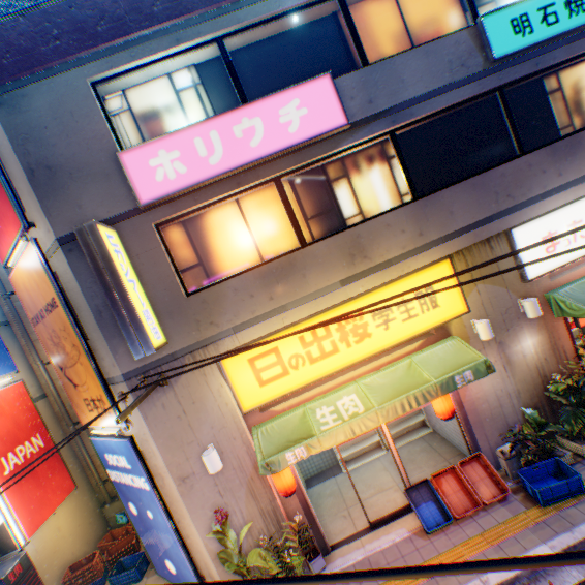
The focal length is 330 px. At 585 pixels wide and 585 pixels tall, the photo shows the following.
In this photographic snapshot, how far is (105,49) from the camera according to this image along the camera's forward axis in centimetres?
666

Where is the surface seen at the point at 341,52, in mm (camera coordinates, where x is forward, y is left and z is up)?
(7787, -1123, 5487)

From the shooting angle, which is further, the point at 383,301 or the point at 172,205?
the point at 172,205

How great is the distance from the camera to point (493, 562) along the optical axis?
123cm

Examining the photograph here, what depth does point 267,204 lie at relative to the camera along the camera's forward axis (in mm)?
7615

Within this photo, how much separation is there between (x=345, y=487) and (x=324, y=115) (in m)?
9.73

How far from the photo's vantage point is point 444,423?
937cm

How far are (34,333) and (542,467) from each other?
53.1 ft

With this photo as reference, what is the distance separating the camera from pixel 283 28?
750 centimetres

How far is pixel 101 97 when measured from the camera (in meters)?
7.17

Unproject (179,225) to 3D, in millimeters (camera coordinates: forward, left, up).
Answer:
(7406, 2522, 1473)

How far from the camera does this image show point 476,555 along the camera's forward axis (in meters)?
6.22

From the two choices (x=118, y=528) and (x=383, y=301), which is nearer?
(x=383, y=301)

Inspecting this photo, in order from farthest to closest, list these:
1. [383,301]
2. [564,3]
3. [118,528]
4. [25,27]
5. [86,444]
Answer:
[86,444] → [118,528] → [564,3] → [25,27] → [383,301]

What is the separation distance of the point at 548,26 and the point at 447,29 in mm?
2080

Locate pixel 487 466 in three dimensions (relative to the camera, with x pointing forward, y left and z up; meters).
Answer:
(7.65, -4.57, -4.09)

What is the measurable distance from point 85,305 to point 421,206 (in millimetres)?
7429

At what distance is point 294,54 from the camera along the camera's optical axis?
767 cm

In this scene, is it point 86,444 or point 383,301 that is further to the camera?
point 86,444

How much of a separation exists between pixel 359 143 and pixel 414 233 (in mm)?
2301

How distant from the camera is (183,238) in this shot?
7420 mm

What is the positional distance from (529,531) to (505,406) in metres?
2.59

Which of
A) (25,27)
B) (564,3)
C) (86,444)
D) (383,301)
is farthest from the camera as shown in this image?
(86,444)
